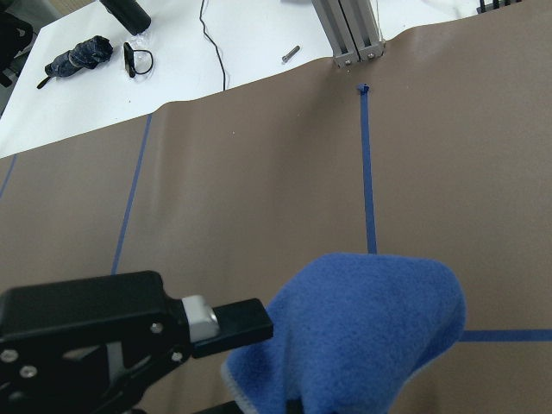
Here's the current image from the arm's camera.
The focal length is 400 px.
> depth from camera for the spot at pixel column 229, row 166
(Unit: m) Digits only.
0.598
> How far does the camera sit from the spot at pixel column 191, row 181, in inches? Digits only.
24.4
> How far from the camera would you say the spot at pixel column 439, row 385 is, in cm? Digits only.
36.6
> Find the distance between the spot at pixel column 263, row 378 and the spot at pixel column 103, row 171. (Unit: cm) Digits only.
65.7
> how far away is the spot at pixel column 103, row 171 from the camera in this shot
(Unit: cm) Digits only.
73.4
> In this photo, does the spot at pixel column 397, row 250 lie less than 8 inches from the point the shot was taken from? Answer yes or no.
No.
